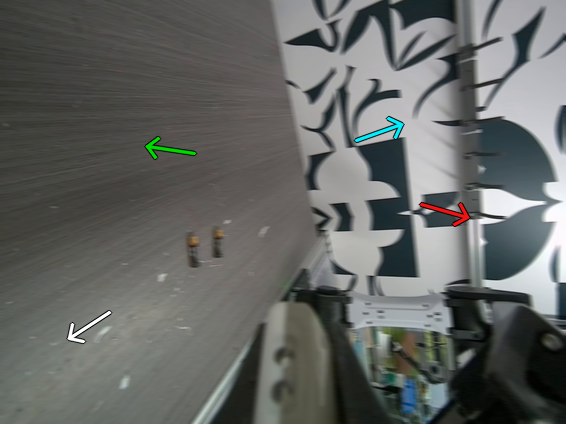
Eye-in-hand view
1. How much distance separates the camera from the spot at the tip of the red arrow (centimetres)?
Estimated at 61.4 centimetres.
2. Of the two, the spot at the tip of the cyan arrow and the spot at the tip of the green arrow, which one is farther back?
My answer is the spot at the tip of the cyan arrow.
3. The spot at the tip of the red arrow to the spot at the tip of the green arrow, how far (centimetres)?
Around 74.3 centimetres.
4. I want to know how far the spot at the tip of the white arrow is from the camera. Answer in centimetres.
Around 24.2 centimetres.
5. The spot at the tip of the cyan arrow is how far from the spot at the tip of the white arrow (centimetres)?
Somewhere around 73.8 centimetres.
